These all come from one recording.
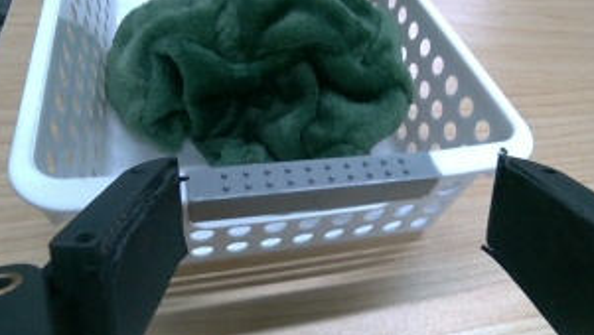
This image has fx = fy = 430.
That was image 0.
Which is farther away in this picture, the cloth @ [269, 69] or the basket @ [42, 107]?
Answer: The cloth.
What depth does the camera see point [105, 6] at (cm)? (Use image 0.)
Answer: 25.7 centimetres.
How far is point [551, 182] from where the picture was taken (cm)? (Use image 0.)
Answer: 8.4 centimetres.
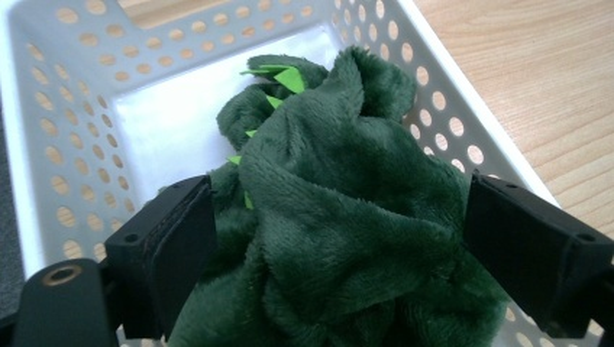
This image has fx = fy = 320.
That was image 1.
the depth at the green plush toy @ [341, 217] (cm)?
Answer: 9.8 centimetres.
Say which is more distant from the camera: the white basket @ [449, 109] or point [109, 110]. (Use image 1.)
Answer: Point [109, 110].
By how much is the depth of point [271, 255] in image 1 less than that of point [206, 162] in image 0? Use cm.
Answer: 12.0 centimetres.
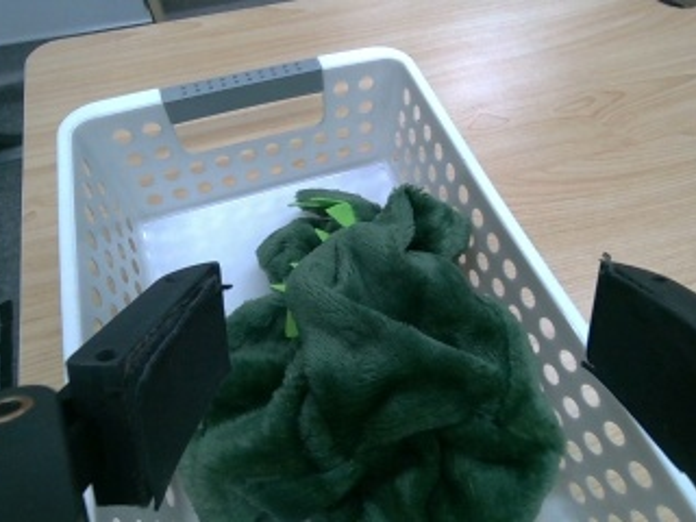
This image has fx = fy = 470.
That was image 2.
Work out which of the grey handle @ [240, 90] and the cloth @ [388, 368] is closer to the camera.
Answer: The cloth.
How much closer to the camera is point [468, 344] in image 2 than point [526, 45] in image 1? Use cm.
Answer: 5.1 centimetres.
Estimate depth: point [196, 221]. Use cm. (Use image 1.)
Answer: 8.2 centimetres.
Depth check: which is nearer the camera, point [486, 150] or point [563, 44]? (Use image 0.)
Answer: Point [486, 150].
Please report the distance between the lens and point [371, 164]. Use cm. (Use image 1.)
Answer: 10.7 centimetres.
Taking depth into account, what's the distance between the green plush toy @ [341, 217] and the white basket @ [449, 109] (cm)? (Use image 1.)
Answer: 7.3 centimetres.
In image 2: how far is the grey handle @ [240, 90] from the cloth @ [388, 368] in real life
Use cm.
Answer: 15.8 centimetres.
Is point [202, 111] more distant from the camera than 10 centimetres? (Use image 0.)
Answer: Yes.
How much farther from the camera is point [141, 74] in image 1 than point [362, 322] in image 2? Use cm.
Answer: 4.5 centimetres.
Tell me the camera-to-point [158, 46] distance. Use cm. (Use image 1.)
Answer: 18.7 centimetres.
